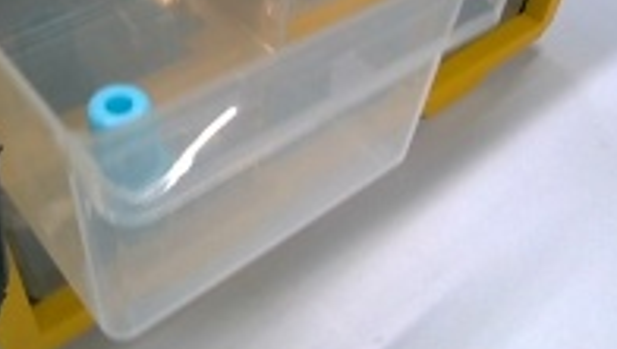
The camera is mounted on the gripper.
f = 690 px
Of the two, the spot at pixel <225, 152> and the spot at pixel <476, 73>, which is closest to the camera?
the spot at pixel <225, 152>
distance from camera to the small blue tube at <121, 133>?
11.5cm
Tell me how far into the scene the spot at pixel <212, 7> sits, measured from the camera.
21.0cm
